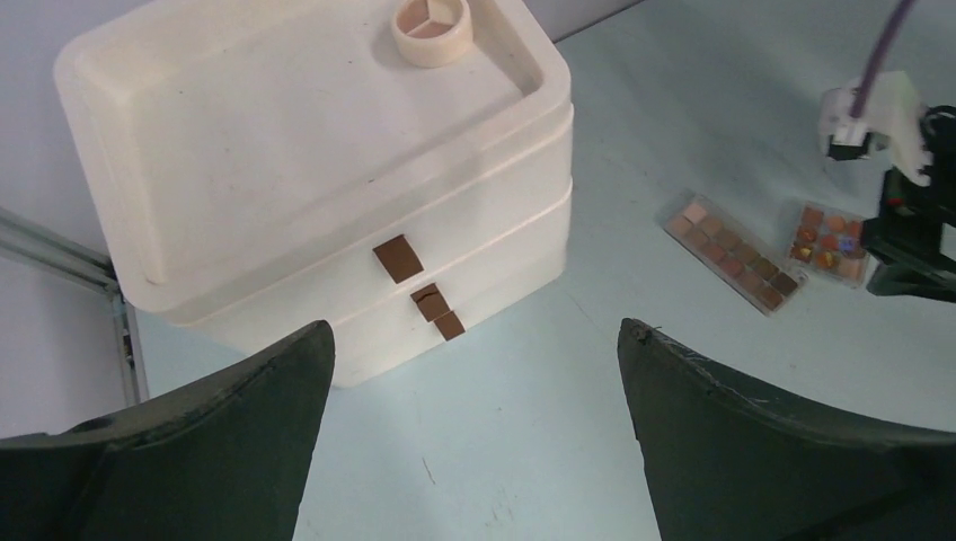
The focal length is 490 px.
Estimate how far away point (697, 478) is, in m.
0.095
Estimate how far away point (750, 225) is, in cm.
48.0
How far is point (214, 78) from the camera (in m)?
0.324
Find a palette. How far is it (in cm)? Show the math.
Location: (728, 248)
Edges: (678, 210), (789, 298)
Size in pixels = sqrt((789 - 678)**2 + (298 - 210)**2) = 142 px
True size ~ 13.1 cm
Depth = focal length * true size / size in pixels = 490 * 13.1 / 142 = 45.2 cm
